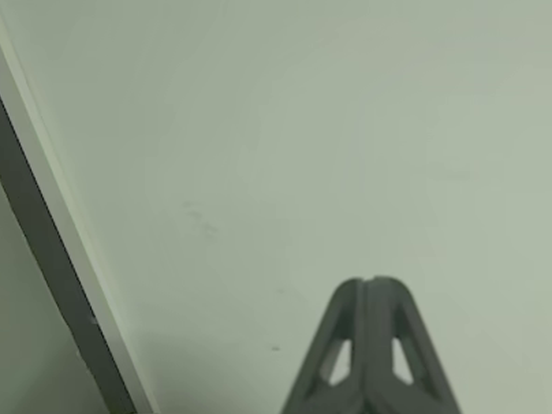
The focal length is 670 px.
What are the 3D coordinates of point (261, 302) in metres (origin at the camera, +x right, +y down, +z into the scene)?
(-0.014, 0.109, 0.750)

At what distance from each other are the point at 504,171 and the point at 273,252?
0.256 meters

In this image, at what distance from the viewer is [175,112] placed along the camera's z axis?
66.0cm

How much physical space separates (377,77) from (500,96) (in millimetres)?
114

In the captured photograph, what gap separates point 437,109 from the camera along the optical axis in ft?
2.032

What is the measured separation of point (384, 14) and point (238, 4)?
129 mm

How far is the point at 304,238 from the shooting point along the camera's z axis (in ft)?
2.309

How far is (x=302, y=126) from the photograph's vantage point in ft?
2.125

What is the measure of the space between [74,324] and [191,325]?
0.477 feet

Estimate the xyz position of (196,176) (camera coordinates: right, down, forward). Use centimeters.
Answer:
(-7.8, -2.9, 68.8)

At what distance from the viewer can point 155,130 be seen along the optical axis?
67.1cm

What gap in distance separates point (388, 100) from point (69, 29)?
0.297 meters

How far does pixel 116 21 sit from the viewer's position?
62.7 cm

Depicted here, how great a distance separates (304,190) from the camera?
679 mm

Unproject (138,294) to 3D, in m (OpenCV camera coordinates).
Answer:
(-0.153, 0.100, 0.765)

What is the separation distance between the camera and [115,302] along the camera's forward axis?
776 millimetres

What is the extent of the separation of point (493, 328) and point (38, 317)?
1.751ft

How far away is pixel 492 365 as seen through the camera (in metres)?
0.692
